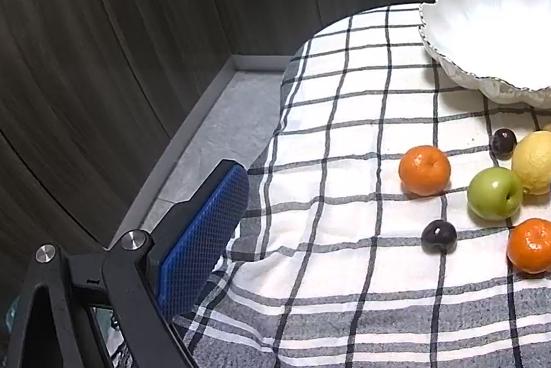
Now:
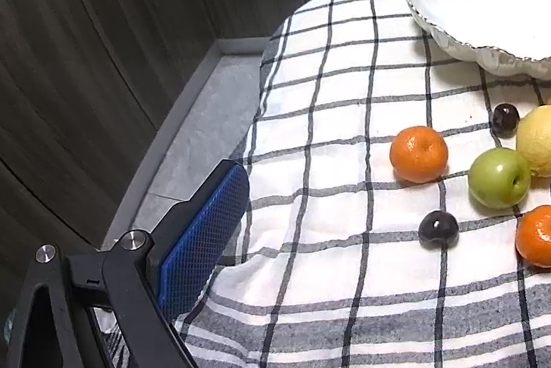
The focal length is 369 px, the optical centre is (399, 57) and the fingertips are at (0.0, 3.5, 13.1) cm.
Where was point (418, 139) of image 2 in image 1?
[424, 156]
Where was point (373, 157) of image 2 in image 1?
[383, 171]
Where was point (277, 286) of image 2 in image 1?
[292, 281]
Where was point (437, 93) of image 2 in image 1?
[443, 117]
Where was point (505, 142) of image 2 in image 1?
[503, 163]
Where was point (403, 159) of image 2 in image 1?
[410, 173]
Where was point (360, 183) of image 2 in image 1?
[371, 193]
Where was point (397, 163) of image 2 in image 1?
[405, 177]
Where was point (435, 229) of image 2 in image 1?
[436, 235]
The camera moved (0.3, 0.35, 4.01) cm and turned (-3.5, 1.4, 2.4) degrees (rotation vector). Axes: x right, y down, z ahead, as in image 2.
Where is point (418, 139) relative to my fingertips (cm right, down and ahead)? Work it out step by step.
Match in image 1: (424, 156)
Lens distortion: small
Without the rotation = (424, 156) rotated by (3.5, -1.4, -2.4) degrees = (418, 131)
Disparity in y = 131 - 139 = -8 px, too small to triangulate
Depth ≈ 28.7 cm
Right of the camera = (x - centre x) × depth / focal length = (418 - 399) × 28.7 / 369 = 1.5 cm
Down from the camera = (y - centre y) × depth / focal length = (139 - 57) × 28.7 / 369 = 6.4 cm
Offset = (right, down, depth) - fingertips = (1.5, 6.4, 28.7) - (0.0, 3.5, 13.1) = (1.5, 2.9, 15.6) cm
Would closing now pinch that exact spot? no
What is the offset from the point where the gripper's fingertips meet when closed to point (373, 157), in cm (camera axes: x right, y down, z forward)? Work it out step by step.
Match in image 1: (383, 171)
Lens distortion: small
Without the rotation = (383, 171) rotated by (3.5, -1.4, -2.4) degrees = (379, 148)
Disparity in y = 148 - 157 = -9 px, too small to triangulate
Depth ≈ 32.1 cm
Right of the camera ≈ -2.4 cm
Down from the camera ≈ 9.0 cm
Offset = (right, down, depth) - fingertips = (-2.4, 9.0, 32.1) - (0.0, 3.5, 13.1) = (-2.4, 5.5, 19.0) cm
Would closing now pinch that exact spot? no
